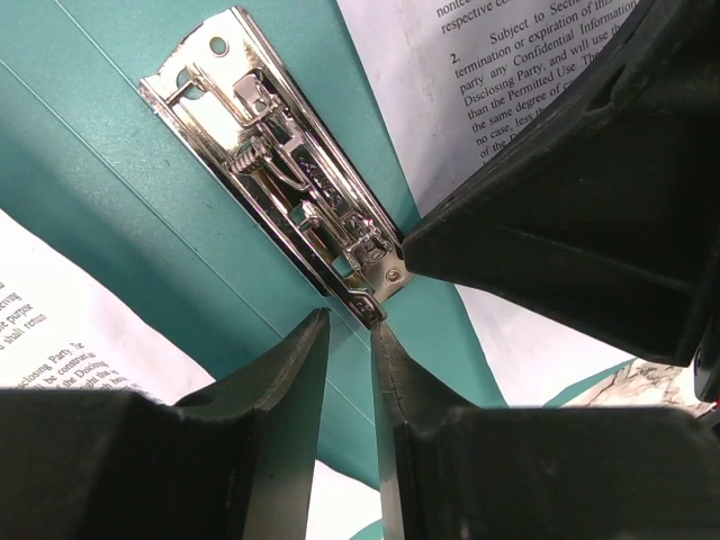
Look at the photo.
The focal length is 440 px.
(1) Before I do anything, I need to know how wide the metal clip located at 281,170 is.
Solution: 3.4 centimeters
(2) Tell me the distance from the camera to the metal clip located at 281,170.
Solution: 13.2 centimeters
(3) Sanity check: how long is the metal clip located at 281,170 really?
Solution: 9.9 centimeters
